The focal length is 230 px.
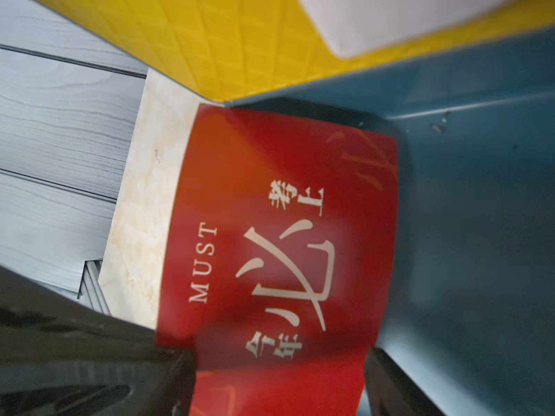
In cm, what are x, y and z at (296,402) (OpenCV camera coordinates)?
(0.8, 7.2, 8.9)

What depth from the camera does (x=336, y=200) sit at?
87mm

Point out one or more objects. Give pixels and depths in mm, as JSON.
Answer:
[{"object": "card", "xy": [276, 215], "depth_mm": 83}]

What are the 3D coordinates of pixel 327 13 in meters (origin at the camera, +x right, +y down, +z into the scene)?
(0.010, -0.036, 0.048)

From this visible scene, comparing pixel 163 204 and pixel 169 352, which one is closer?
pixel 169 352

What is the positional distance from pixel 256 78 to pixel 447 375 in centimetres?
14.1

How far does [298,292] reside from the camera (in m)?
0.084

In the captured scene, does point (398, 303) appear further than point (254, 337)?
Yes

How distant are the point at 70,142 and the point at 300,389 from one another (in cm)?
50.7

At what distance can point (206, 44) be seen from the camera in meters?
0.065

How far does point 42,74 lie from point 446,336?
0.556 m

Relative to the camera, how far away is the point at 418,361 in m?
0.110

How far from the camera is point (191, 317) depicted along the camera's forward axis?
0.080 metres

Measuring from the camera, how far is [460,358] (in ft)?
0.328

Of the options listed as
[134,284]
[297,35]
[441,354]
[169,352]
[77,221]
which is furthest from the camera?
[77,221]

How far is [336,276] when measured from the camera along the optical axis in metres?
0.086

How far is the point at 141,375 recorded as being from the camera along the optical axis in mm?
76

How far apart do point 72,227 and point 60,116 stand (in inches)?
7.36
